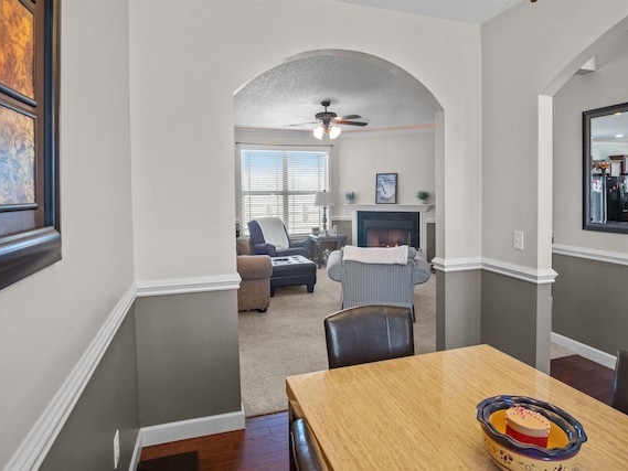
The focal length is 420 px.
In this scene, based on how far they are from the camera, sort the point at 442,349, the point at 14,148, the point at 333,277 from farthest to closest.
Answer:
the point at 333,277 > the point at 442,349 > the point at 14,148

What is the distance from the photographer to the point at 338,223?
8989mm

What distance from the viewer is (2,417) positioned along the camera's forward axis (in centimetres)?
74

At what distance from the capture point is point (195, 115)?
241 centimetres

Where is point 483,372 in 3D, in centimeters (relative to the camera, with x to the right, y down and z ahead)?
(66, 53, 161)

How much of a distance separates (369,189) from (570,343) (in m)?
5.40

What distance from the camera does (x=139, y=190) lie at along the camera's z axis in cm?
235

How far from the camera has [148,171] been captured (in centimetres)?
236

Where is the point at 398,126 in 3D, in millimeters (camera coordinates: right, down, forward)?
(1645, -2107, 8027)

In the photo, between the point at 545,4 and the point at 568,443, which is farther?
the point at 545,4

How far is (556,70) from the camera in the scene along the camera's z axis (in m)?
2.40

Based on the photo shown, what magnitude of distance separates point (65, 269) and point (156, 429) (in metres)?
1.68

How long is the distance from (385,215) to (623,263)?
5.36 meters

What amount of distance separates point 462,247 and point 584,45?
142cm

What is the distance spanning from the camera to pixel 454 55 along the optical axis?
291 centimetres

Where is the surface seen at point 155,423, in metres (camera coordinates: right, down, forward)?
(-0.92, 1.08, 2.44)

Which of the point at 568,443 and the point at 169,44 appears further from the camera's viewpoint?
the point at 169,44

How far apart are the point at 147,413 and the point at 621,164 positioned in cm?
383

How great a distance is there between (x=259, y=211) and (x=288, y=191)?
0.72 meters

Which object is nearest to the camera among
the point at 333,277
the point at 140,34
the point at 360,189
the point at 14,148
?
the point at 14,148

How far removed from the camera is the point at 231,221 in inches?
99.9

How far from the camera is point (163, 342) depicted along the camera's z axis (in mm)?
2438

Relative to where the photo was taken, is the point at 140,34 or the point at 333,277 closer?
the point at 140,34
